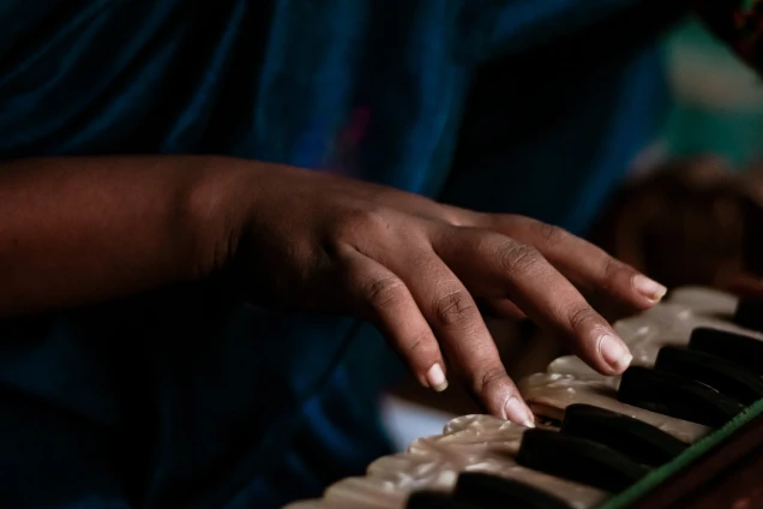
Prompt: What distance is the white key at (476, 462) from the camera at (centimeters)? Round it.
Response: That's 57 centimeters.

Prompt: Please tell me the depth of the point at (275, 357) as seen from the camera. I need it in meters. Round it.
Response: 0.83 meters from the camera.

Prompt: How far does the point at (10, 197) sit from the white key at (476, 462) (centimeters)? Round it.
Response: Roughly 23 centimeters.

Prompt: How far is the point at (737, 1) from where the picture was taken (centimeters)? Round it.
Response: Roughly 83 centimeters.

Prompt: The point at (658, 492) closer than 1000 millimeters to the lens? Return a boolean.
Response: true

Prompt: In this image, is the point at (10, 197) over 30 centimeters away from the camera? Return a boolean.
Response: true

